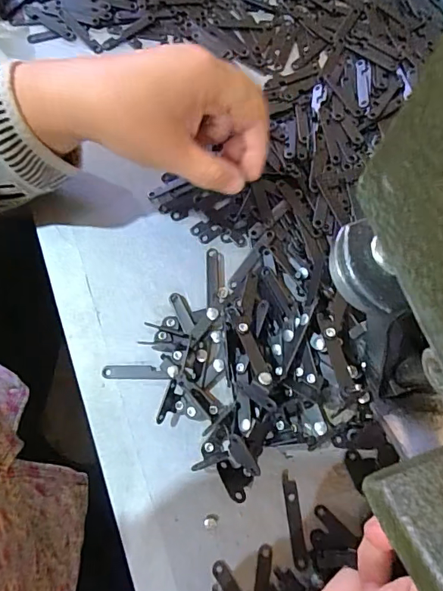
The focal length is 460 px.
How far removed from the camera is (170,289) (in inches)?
12.85

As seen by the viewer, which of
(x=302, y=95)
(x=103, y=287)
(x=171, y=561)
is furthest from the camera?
(x=302, y=95)

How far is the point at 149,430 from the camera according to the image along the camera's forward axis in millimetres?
301

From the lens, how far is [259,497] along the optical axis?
289 mm

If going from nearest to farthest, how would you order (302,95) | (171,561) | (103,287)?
(171,561)
(103,287)
(302,95)

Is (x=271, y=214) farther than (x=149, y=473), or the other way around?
(x=271, y=214)

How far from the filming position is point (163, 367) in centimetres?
30.9

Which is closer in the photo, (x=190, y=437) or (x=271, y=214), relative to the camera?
(x=190, y=437)

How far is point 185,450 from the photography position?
29.8 cm

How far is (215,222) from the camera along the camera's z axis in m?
0.34

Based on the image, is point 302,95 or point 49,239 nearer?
point 49,239

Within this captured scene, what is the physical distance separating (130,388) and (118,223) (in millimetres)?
123

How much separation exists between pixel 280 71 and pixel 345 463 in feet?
1.02

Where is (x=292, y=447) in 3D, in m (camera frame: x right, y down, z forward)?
(0.046, 0.100, 0.299)

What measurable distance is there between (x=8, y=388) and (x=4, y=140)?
23.6 cm

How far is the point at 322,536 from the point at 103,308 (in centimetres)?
20.7

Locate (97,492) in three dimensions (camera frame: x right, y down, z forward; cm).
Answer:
(-14.5, 23.1, 53.5)

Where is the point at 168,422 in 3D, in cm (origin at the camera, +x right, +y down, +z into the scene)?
(-3.5, 8.4, 30.2)

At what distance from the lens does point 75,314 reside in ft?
1.05

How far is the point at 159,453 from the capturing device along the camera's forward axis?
0.30 meters

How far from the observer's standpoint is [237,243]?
1.109 ft

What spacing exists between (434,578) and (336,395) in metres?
0.16

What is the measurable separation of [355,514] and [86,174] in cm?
30.5
